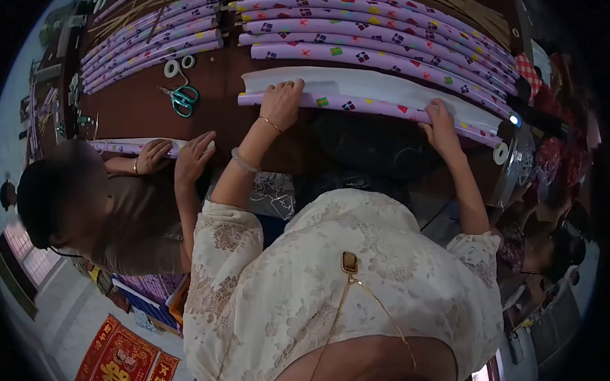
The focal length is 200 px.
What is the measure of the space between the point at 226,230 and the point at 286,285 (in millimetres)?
162

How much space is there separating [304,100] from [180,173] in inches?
12.74

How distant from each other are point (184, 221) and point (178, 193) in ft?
0.23

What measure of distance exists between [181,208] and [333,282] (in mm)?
413

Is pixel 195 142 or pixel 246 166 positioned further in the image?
pixel 195 142

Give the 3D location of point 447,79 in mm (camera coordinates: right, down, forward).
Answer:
(324, -250, 322)

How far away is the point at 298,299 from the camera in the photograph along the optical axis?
169mm

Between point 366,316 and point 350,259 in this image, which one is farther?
point 350,259

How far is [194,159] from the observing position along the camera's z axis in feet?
1.32

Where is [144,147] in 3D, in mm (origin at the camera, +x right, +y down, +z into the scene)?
(-486, -134, 463)

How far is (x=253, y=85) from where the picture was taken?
1.321ft

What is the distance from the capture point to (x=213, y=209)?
320mm

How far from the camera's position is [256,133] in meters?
0.34

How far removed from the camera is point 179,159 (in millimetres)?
407

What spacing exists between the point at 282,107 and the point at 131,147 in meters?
0.57

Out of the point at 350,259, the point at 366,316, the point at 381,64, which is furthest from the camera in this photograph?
the point at 381,64

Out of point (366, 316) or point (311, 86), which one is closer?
point (366, 316)

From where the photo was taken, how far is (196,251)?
25.9 centimetres

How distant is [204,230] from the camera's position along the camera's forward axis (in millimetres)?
285

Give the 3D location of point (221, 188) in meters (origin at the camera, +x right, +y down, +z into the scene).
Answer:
(-0.146, -0.004, 0.334)

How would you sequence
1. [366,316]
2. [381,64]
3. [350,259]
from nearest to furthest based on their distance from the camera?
[366,316]
[350,259]
[381,64]

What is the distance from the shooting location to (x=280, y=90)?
1.122 ft

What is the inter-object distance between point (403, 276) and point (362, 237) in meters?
0.07
